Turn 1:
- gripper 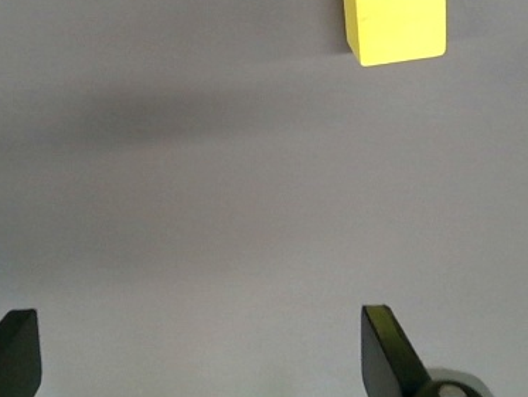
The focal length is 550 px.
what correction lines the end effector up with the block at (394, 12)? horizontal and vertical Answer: 10.0 centimeters right, 10.1 centimeters up
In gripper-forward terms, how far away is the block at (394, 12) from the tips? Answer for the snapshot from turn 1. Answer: Approx. 15.4 centimeters
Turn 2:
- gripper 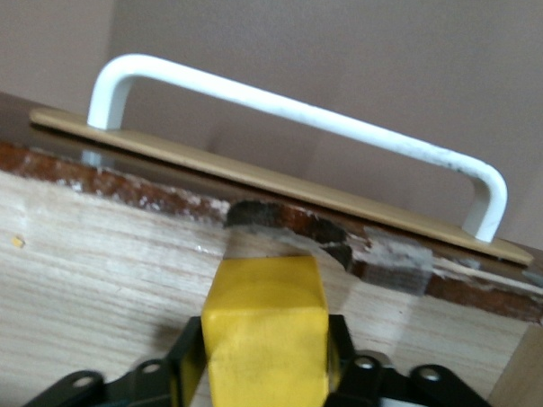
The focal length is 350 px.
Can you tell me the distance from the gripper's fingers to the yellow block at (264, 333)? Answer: Approx. 3.1 centimeters
